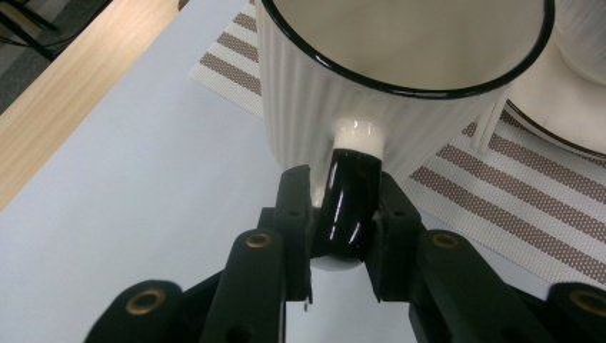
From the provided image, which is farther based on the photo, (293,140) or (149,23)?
(149,23)

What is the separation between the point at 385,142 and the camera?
0.079 meters

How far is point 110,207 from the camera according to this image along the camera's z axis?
0.217 m

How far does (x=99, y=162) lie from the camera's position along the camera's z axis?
0.752ft

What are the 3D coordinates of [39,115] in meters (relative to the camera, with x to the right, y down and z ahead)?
(-0.230, -0.049, 0.268)

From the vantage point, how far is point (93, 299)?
199 millimetres

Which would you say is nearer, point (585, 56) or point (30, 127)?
point (585, 56)

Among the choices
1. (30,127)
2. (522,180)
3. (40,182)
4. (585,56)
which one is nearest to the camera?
(585,56)

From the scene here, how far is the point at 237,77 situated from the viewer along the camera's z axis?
0.239m

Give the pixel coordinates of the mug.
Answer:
[400,65]

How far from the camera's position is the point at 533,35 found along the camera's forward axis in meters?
0.073

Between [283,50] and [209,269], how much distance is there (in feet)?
0.548

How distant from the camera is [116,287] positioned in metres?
0.200

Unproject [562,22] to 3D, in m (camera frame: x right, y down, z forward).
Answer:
(0.145, -0.084, 0.173)

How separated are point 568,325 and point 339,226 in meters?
0.044

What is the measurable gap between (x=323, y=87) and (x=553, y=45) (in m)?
0.231

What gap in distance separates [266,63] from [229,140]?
0.488 ft

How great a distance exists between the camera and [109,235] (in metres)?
0.211
